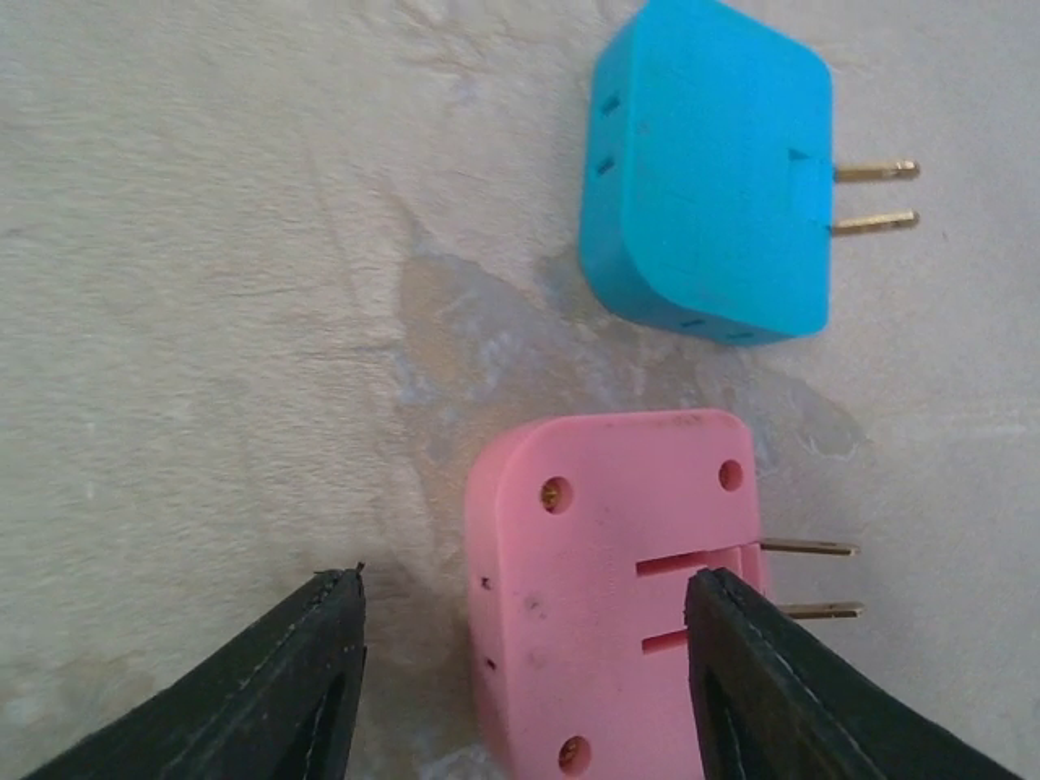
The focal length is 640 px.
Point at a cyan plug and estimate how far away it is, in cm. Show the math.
Position in the image: (709, 226)
Endpoints: (595, 78), (827, 284)
Apparent size = sqrt((827 - 595)^2 + (284 - 78)^2) = 310 px
Real size ≈ 6.3 cm
Depth = focal length * real size / apparent size = 640 * 6.3 / 310 = 13.0 cm
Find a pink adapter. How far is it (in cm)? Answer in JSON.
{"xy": [593, 512], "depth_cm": 10.2}
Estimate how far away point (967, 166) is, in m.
0.185
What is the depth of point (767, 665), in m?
0.070
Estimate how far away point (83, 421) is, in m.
0.088
